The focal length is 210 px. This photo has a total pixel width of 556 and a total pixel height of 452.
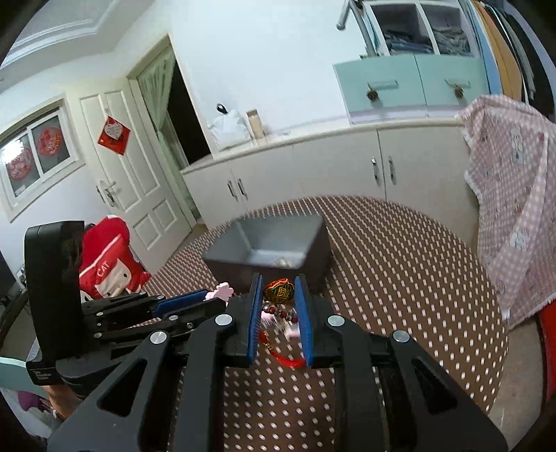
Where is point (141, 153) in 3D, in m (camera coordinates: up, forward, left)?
(0.727, 1.732, 1.329)

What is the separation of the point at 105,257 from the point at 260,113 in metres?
1.24

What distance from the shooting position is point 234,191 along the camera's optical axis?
1.16 meters

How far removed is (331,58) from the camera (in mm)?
924

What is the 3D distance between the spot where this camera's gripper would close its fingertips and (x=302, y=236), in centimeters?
16.3

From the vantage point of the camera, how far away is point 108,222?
2.637 ft

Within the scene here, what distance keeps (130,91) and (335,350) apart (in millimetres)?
2586

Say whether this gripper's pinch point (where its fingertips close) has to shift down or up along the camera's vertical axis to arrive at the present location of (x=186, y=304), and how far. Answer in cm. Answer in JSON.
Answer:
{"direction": "down", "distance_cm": 3.2}

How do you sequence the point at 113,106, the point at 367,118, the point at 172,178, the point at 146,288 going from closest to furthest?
the point at 146,288, the point at 367,118, the point at 113,106, the point at 172,178

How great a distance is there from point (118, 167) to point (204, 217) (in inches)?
40.08

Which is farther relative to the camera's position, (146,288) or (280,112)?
(280,112)

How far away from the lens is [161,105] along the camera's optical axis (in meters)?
1.68

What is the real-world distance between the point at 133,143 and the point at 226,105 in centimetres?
106.8

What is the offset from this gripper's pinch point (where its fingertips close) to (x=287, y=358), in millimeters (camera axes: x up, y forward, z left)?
(-90, 52, -9)

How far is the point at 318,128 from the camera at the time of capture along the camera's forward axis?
0.97 m

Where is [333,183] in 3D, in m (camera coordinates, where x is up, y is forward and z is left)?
(0.197, 0.919, -0.248)

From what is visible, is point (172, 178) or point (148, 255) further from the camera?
point (172, 178)

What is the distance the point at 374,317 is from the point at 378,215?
193 millimetres

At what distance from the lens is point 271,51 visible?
1004mm

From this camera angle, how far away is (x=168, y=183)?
81.94 inches

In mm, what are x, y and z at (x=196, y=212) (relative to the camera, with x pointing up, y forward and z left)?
(179, 2435, 955)

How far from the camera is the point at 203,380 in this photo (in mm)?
45

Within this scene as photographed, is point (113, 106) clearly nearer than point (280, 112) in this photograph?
No

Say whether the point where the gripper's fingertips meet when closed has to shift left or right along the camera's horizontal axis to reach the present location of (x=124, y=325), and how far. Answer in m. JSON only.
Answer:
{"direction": "left", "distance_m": 0.132}

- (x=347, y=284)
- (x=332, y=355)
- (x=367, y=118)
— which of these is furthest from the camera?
(x=367, y=118)

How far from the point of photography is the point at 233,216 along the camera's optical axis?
1270mm

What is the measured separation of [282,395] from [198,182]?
4.096 feet
